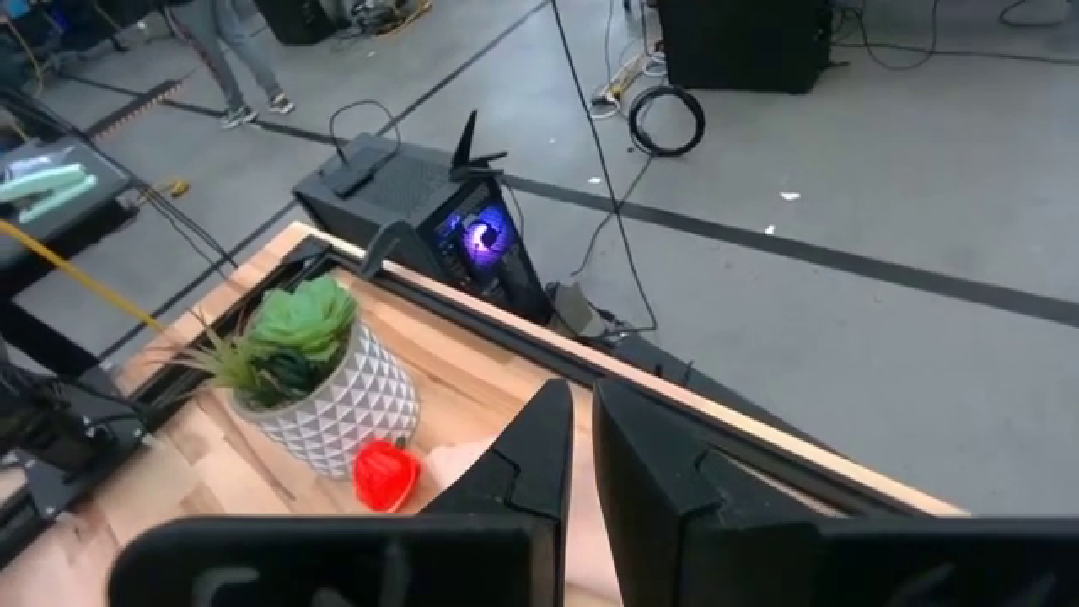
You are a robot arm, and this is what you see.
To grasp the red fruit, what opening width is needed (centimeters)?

5.5

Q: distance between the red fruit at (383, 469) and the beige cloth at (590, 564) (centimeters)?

19.5

